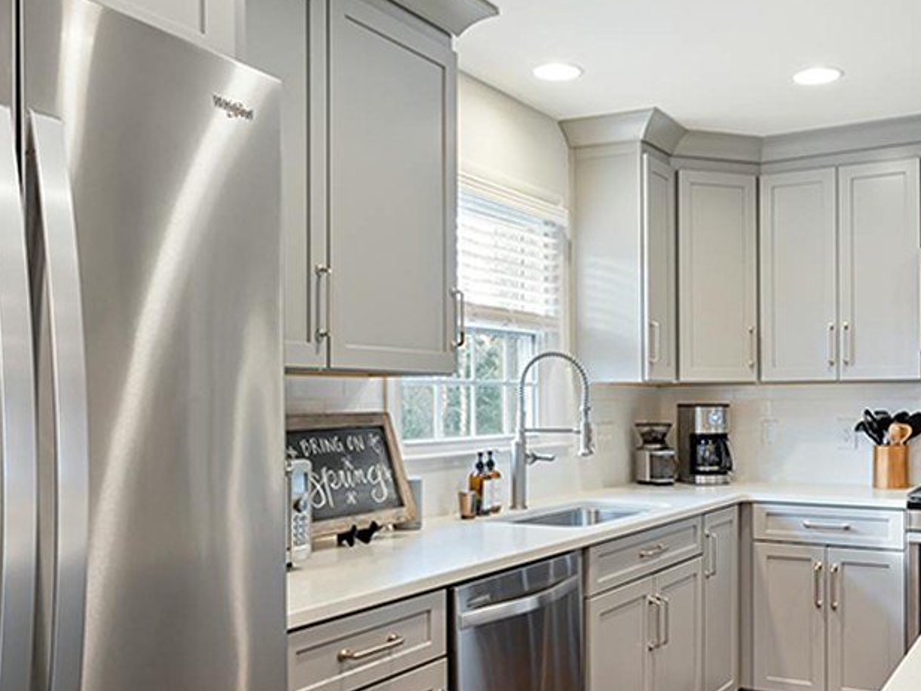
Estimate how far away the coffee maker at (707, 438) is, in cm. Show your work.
Edges: (704, 402), (704, 485)
True size ≈ 37.8 cm
Size in the image = 485 − 402 = 83 px
Focal length ≈ 1000 px
Distance = focal length × true size / size in the image = 1000 × 37.8 / 83 = 455.4 cm
